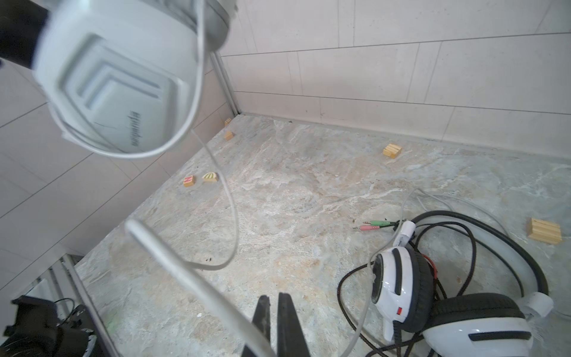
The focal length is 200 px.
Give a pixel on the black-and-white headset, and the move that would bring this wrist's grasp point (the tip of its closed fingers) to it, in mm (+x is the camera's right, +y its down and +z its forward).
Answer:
(402,287), offset (158, 60, 152)

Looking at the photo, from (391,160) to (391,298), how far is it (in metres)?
0.337

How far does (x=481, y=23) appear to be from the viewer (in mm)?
353

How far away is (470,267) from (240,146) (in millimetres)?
627

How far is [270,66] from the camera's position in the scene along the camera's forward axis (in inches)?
25.79

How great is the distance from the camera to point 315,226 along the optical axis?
1.423 feet

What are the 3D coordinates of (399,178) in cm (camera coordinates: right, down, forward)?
(28.3, -2.8, 45.4)

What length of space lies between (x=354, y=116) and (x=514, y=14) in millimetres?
318

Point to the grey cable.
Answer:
[228,191]

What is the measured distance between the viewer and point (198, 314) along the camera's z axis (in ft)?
1.260

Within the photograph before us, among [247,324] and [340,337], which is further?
[340,337]

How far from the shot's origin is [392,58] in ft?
1.499

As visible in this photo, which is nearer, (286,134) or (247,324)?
(247,324)

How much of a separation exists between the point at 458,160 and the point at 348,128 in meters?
0.273

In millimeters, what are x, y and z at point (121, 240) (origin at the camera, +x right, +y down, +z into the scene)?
(-428, 125, 560)

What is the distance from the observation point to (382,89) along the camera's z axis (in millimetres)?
514

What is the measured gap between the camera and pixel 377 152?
518 millimetres

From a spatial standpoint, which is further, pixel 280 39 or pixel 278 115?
pixel 278 115

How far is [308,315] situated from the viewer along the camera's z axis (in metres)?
0.336
